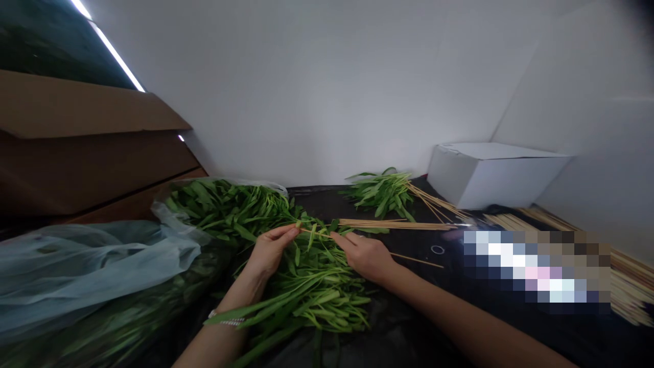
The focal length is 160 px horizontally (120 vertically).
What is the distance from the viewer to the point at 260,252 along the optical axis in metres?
0.29

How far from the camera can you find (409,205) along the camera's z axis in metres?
0.54

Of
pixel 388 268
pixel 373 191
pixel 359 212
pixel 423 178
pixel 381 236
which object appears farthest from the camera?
pixel 423 178

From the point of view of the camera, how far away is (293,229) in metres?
0.32

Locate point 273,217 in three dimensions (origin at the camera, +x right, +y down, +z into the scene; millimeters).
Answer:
(-194, 134, 524)

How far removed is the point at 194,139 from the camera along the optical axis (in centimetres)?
61.2

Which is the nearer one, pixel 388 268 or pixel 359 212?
pixel 388 268

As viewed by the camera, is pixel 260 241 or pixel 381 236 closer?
pixel 260 241

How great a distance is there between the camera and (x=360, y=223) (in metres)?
0.47

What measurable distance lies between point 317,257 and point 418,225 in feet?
0.94

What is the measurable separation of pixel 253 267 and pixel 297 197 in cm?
43.4

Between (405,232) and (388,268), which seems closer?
(388,268)

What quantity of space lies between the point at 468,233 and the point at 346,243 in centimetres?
31.9

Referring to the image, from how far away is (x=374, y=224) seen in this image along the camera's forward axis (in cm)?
45.2

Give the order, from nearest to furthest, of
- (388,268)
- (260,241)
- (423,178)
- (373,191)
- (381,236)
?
(388,268) < (260,241) < (381,236) < (373,191) < (423,178)

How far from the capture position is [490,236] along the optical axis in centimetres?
34.6

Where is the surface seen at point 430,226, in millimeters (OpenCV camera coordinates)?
(265, 143, 431)

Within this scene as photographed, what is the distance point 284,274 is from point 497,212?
597 millimetres

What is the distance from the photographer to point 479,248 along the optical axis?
0.36m

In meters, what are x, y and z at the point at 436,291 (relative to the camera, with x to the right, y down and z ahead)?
(0.157, 0.209, 0.240)

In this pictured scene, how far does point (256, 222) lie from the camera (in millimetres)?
484

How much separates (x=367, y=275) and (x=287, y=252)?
18.1 centimetres

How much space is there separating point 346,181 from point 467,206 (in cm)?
44.2
